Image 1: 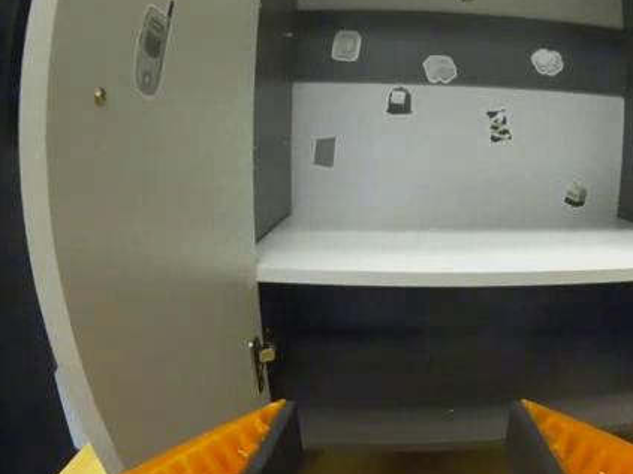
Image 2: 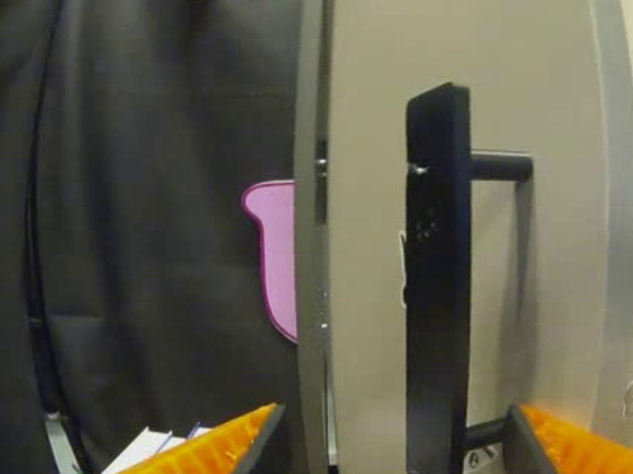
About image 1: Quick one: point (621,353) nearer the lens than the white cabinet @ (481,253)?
No
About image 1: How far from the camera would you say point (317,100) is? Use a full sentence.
The camera sees point (317,100) at a depth of 0.632 metres.
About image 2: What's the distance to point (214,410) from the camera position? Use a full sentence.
From the lens, point (214,410) is about 0.715 metres away.
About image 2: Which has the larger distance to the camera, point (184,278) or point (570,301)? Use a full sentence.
Between point (184,278) and point (570,301), the more distant from the lens is point (184,278).
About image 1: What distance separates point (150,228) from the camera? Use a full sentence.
From where the picture was taken, point (150,228) is about 0.229 metres away.
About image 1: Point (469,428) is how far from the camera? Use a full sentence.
Looking through the camera, point (469,428) is about 0.434 metres away.
